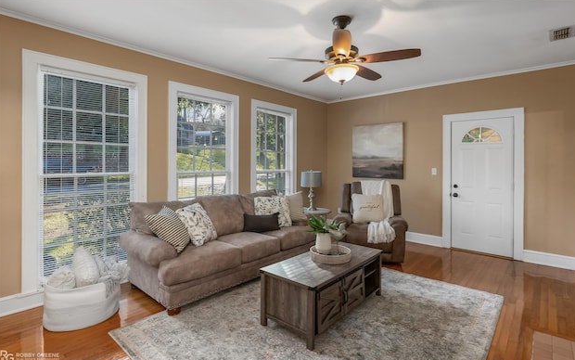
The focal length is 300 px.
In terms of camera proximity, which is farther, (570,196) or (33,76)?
(570,196)

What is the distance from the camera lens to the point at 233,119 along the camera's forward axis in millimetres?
4463

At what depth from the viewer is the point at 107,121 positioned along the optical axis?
10.9 ft

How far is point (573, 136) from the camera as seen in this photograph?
3.79 meters

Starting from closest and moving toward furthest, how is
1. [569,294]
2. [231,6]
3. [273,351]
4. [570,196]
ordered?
[273,351], [231,6], [569,294], [570,196]

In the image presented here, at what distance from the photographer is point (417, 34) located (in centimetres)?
303

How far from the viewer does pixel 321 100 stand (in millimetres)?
6079

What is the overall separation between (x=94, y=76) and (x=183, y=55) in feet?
3.34

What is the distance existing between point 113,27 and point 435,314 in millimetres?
4081

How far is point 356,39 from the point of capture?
316 centimetres

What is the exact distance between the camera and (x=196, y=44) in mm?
3358

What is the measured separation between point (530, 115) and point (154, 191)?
511cm

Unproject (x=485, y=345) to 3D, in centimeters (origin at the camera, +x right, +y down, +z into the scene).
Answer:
(147, 123, 218)

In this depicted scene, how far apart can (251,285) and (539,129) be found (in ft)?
14.2

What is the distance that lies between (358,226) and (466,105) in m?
2.58

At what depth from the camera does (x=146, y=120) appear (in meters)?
3.53

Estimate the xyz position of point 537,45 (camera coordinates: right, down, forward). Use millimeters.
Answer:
(2808, -1505, 3305)

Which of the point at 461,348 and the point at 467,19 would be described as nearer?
the point at 461,348

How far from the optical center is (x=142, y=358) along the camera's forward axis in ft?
6.69

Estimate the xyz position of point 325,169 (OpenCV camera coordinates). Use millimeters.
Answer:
(814, -225, 6260)

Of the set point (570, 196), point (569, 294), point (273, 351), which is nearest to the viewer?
point (273, 351)

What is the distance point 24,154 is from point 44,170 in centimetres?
21
